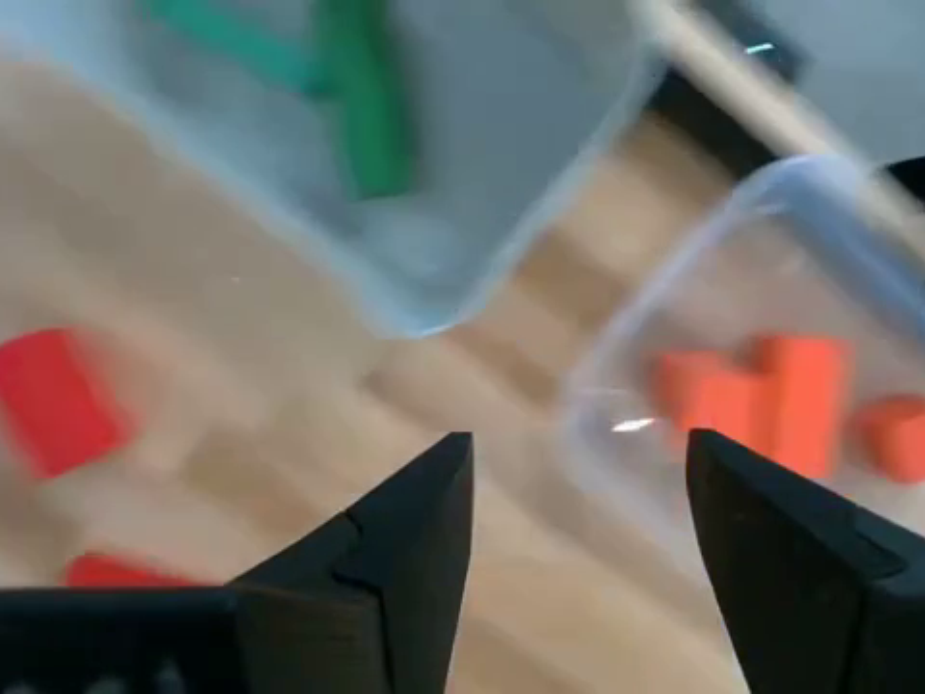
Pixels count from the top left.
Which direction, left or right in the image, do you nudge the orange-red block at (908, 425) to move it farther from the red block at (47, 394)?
Right

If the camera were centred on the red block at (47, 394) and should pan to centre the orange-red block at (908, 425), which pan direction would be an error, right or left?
Left

